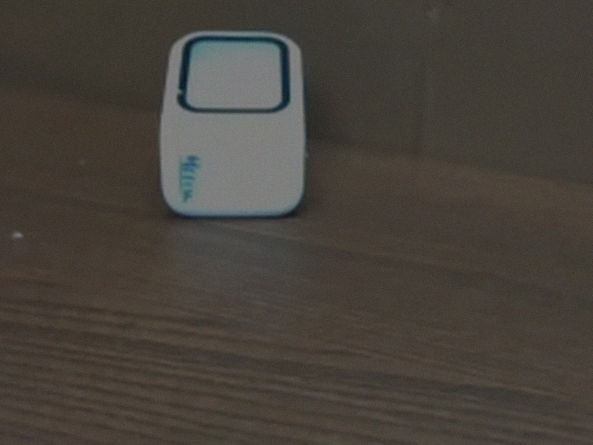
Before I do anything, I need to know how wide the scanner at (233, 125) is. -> Around 9.1 cm.
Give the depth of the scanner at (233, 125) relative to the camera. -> Around 53.2 cm.
